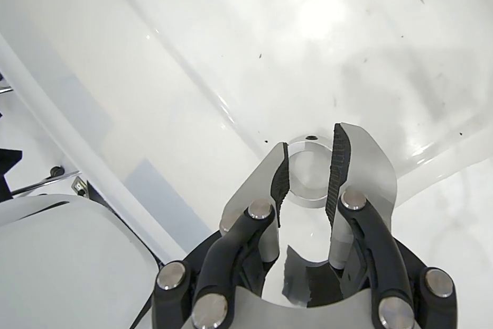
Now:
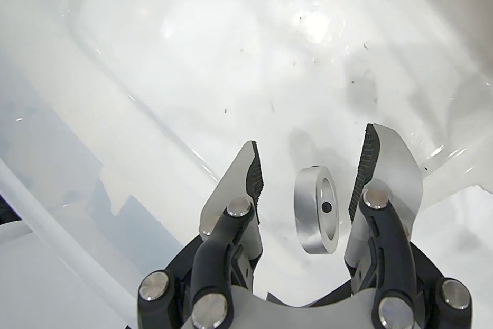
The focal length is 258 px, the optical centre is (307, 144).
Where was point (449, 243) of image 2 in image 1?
[474, 208]
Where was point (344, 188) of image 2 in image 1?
hidden
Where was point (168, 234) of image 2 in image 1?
[183, 202]
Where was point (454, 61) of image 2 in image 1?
out of view
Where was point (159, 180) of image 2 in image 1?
[178, 141]
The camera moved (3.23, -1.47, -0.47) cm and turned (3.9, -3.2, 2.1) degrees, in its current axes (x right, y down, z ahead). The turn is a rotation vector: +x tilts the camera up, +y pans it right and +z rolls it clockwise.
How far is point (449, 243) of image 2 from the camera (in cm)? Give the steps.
In image 1: (474, 208)
Lens distortion: too large to triangulate
Depth ≈ 16.4 cm
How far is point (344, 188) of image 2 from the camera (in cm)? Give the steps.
In image 1: hidden, so can't triangulate
Depth ≈ 17.3 cm
